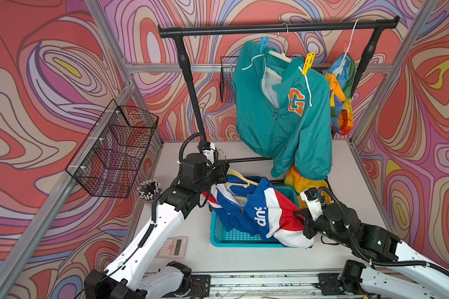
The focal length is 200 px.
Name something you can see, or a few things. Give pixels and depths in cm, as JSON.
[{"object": "teal green jacket", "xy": [285, 118], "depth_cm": 74.0}, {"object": "cup of pencils", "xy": [147, 190], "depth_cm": 81.7}]
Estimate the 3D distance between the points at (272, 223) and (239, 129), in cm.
39.1
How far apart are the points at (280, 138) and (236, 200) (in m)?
0.299
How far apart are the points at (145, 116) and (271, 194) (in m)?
0.622
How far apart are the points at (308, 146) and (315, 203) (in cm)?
17.6
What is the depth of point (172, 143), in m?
1.244
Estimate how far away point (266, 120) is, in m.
0.785
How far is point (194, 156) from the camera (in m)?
0.571
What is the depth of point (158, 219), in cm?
48.2
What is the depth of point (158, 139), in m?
1.217
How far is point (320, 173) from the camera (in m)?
0.747
